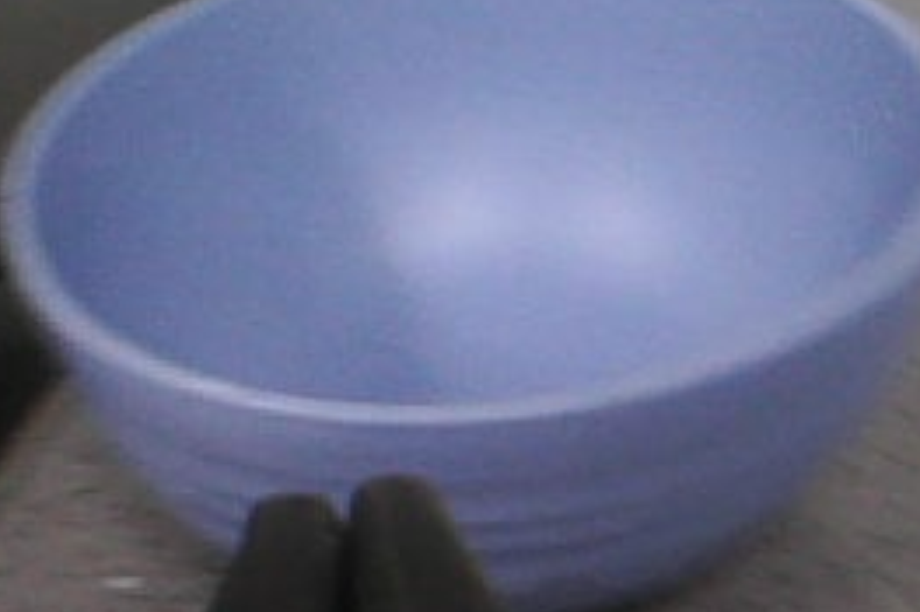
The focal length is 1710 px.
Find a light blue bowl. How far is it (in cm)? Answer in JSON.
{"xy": [557, 222], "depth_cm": 33.7}
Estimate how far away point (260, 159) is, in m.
0.335
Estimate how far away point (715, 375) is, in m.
0.209
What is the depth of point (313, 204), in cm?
33.9
